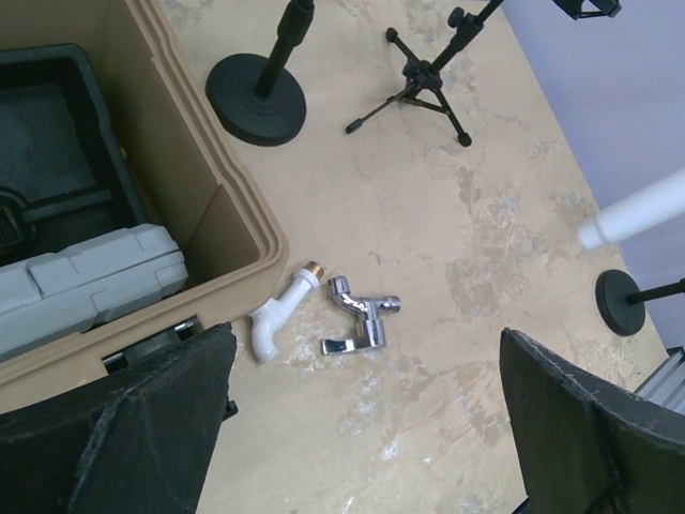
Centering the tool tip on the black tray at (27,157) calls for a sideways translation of 256 mm to the left.
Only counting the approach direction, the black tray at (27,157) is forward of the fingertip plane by 195 mm.
